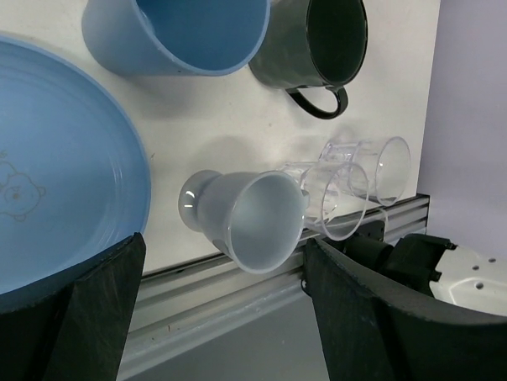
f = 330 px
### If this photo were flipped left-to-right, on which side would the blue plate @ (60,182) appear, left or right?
Right

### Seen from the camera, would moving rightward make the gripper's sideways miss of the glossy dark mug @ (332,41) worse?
No

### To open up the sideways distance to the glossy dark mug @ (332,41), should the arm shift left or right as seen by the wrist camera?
Left

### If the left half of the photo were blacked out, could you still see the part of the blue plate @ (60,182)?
No

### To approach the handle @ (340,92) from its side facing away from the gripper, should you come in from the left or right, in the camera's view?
Right

